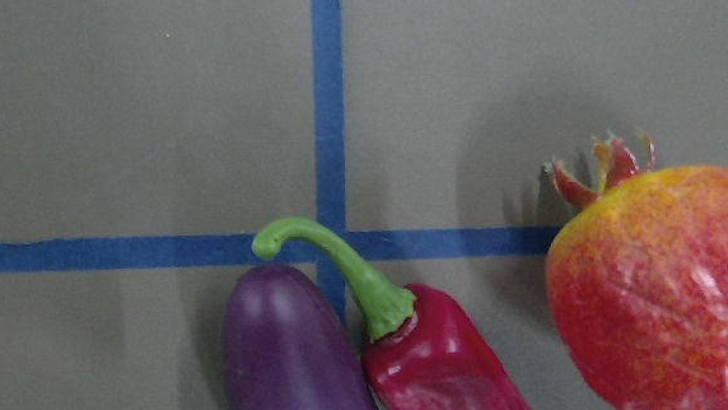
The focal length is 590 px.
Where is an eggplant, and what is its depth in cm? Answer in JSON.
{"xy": [297, 388], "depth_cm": 15.5}
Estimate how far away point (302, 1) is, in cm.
19.3
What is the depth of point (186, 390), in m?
0.188
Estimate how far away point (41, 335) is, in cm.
18.1
